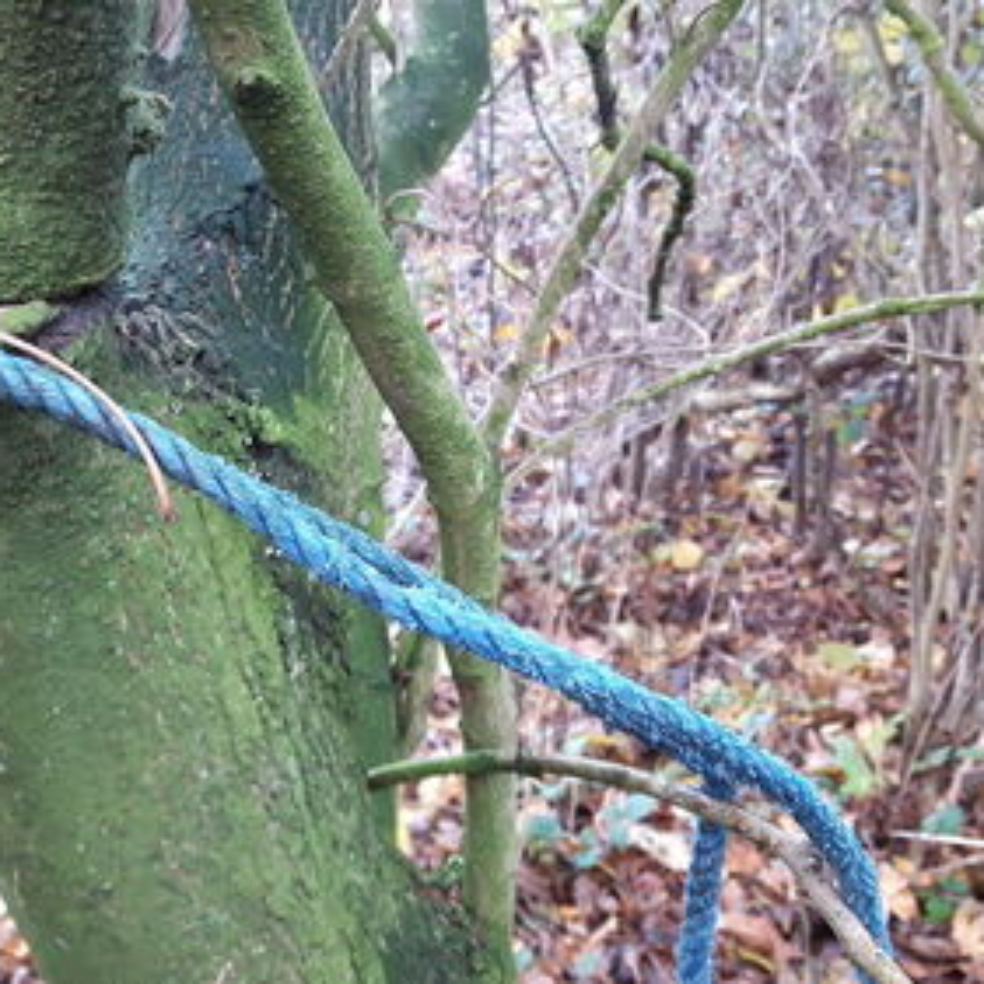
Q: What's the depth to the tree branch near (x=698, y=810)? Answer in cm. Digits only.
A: 85.1
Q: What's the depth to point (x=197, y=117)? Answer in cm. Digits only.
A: 95.0
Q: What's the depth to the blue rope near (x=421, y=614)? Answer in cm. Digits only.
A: 76.5
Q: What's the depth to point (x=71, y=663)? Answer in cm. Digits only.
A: 79.0
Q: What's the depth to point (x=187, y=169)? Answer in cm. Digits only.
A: 94.0
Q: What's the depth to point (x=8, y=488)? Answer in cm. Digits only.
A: 76.5
